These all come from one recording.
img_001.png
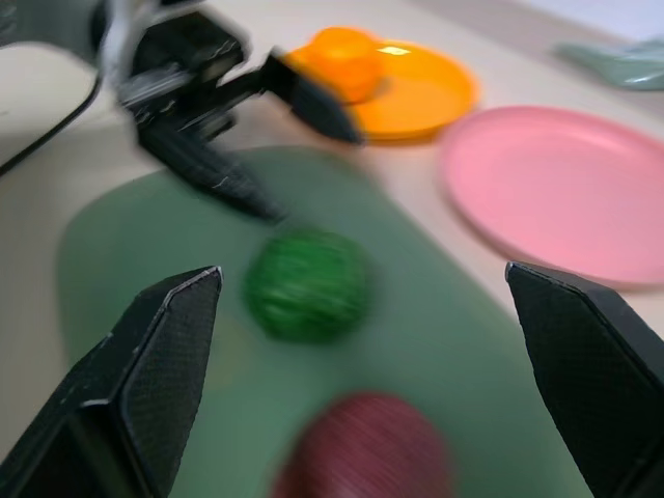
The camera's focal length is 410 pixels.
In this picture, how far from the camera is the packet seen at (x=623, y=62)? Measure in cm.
Its depth is about 45.6 cm.
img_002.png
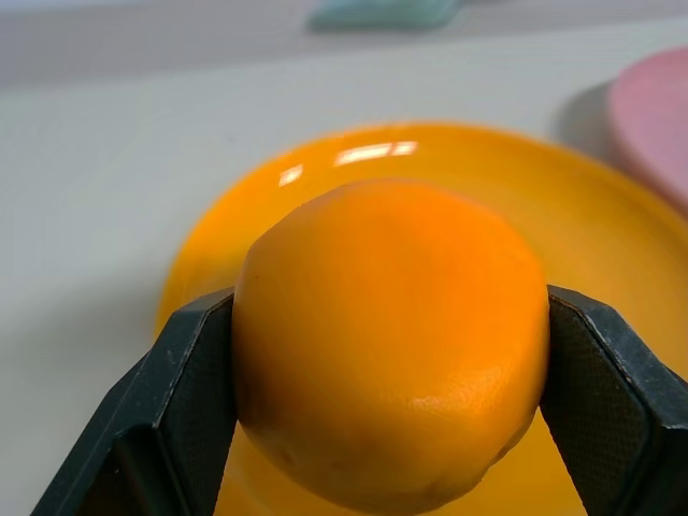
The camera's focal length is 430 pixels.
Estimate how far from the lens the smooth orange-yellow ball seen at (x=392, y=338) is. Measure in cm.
About 7.0 cm from the camera.
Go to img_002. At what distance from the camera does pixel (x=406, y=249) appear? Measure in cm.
I'd estimate 7.9 cm.
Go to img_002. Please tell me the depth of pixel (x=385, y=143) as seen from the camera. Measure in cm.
22.3 cm.
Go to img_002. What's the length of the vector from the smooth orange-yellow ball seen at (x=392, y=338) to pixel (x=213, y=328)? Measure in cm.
Around 3.3 cm.
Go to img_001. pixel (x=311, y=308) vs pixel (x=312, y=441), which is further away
Pixel (x=311, y=308) sits farther back.
